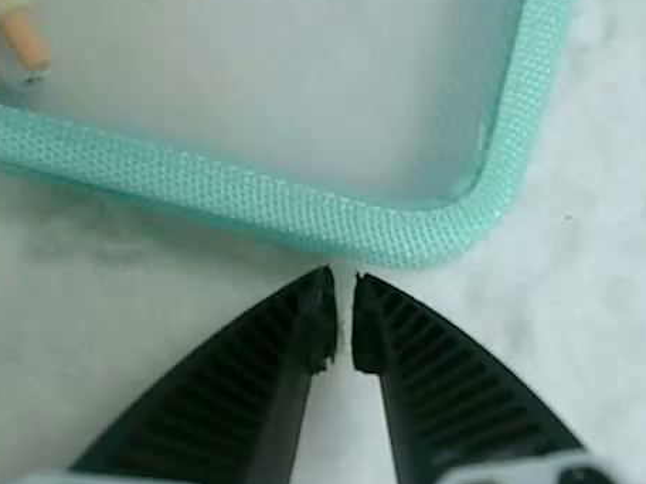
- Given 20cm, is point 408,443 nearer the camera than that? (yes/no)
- Yes
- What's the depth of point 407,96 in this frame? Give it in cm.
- About 16.0cm
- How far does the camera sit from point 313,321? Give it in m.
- About 0.121m
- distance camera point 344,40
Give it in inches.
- About 6.2in
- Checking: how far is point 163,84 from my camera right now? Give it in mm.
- About 155mm
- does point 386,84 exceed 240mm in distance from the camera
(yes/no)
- No
